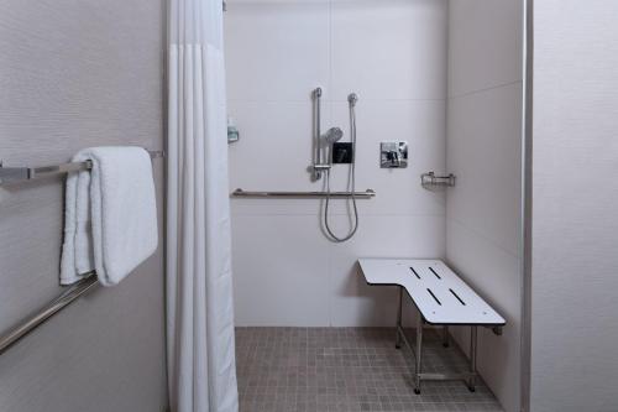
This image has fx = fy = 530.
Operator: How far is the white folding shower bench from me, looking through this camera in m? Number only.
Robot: 2.78
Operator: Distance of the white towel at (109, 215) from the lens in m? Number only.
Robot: 1.79
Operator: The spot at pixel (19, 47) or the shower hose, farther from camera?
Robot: shower hose
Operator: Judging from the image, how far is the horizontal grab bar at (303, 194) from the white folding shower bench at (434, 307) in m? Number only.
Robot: 1.22
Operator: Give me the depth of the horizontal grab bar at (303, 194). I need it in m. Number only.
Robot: 3.59
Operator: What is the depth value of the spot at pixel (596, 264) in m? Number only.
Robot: 2.52
